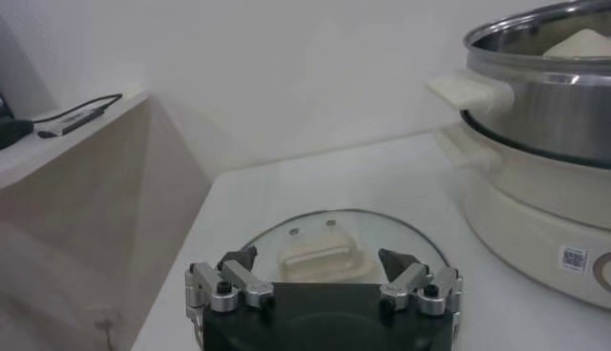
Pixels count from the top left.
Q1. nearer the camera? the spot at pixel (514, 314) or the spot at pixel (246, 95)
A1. Looking at the spot at pixel (514, 314) and the spot at pixel (246, 95), what sits nearer the lens is the spot at pixel (514, 314).

